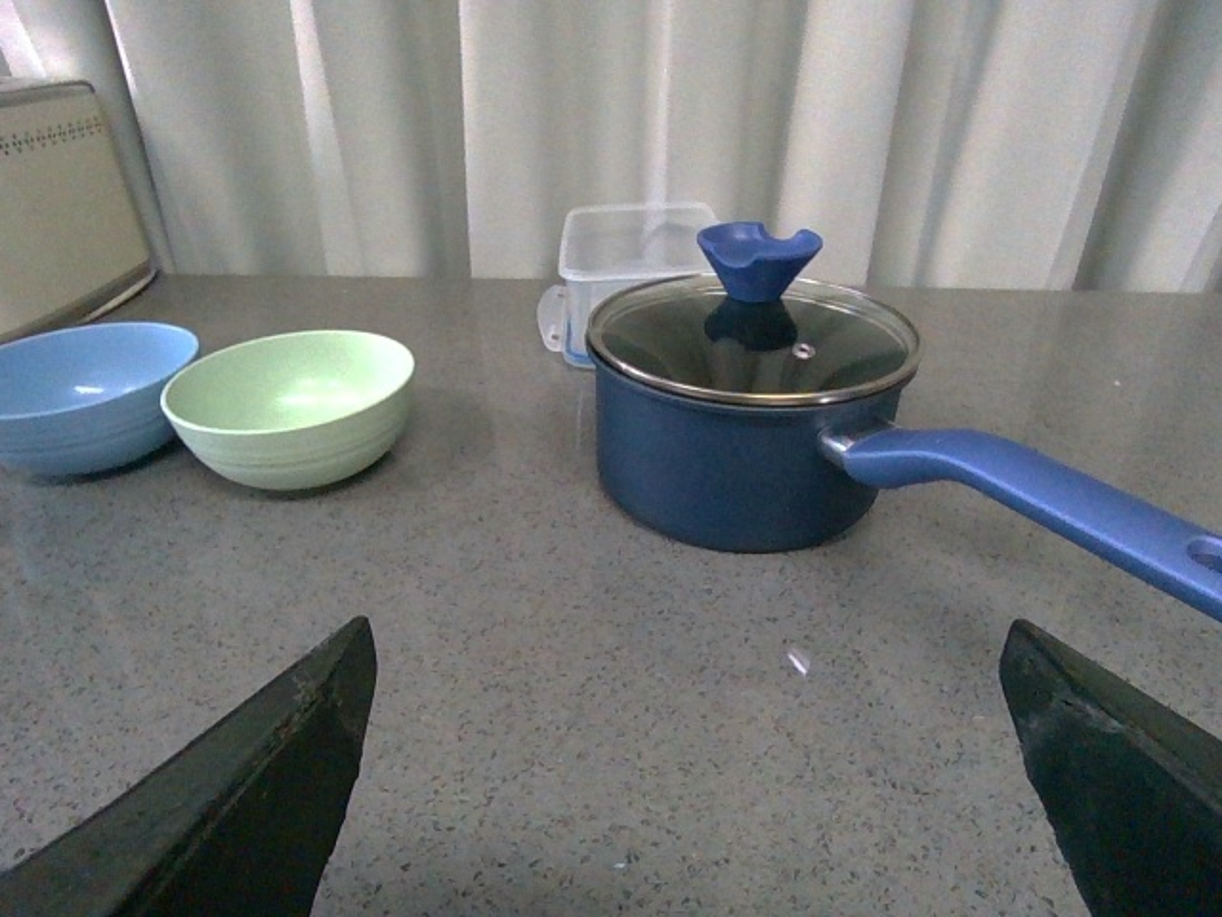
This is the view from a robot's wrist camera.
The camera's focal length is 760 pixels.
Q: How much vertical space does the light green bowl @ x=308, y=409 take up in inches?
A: 2.2 inches
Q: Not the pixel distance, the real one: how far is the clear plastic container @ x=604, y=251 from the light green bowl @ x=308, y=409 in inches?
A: 14.0 inches
